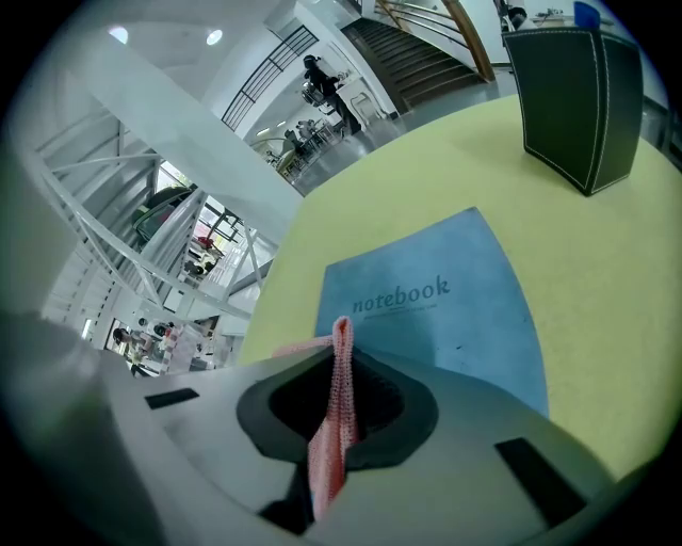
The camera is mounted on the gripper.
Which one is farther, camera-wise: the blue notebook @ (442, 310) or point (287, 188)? Point (287, 188).
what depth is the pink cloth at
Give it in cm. 7.8 cm.
